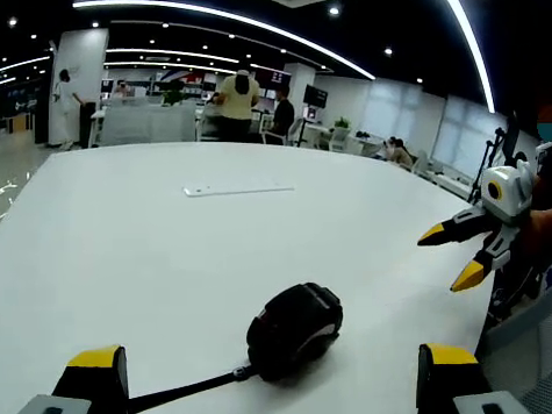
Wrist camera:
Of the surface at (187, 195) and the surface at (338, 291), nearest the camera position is the surface at (338, 291).
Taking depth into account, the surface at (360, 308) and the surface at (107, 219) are 43.2 cm apart.
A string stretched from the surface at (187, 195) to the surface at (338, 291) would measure 36.2 cm.
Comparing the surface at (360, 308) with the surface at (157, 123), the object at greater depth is the surface at (157, 123).
